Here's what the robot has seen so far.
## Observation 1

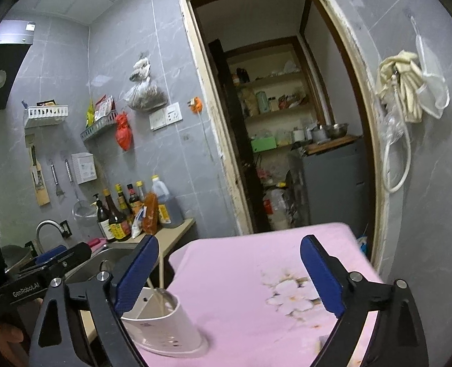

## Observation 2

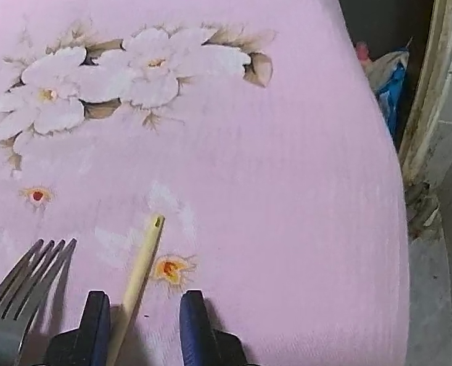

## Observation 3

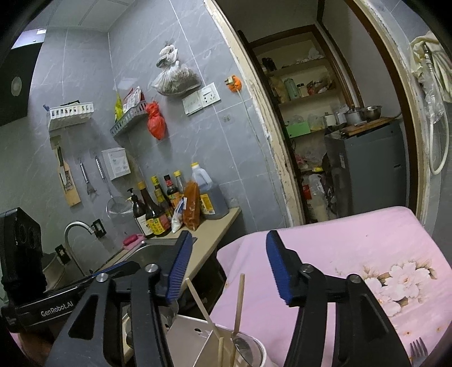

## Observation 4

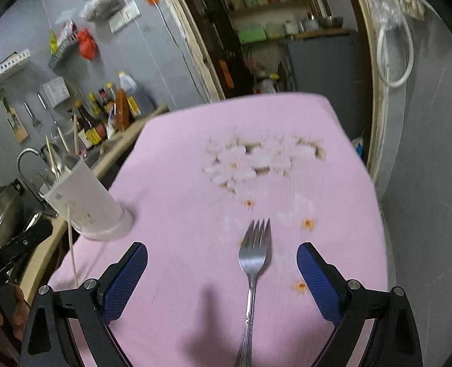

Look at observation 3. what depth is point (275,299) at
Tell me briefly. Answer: It's about 11 inches away.
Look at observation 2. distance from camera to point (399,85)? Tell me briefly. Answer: Somewhere near 36 inches.
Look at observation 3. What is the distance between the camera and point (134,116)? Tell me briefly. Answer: That's 27 inches.
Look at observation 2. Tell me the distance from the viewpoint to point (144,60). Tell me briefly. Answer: I'd estimate 9 inches.
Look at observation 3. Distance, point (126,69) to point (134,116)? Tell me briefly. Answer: That's roughly 17 inches.
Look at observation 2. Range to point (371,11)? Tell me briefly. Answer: Close to 39 inches.
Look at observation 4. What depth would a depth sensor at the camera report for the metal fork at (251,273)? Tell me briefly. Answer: 6 inches from the camera.
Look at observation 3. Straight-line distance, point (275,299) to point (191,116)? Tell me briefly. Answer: Straight line: 29 inches.
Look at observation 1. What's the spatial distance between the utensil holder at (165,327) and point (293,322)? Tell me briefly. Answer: About 8 inches.
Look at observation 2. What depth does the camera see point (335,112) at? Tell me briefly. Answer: The camera is 7 inches from point (335,112).
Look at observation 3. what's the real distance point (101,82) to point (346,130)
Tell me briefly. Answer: Estimated: 63 inches.
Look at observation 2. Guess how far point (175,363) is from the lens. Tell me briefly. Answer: Around 4 inches.
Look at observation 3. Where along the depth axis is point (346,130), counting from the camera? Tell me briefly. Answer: 35 inches or so.
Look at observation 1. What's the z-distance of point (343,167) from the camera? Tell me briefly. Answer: Close to 40 inches.
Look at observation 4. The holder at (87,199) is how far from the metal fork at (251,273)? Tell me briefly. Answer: About 9 inches.
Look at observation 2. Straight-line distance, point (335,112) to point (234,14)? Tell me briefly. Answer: About 5 inches apart.
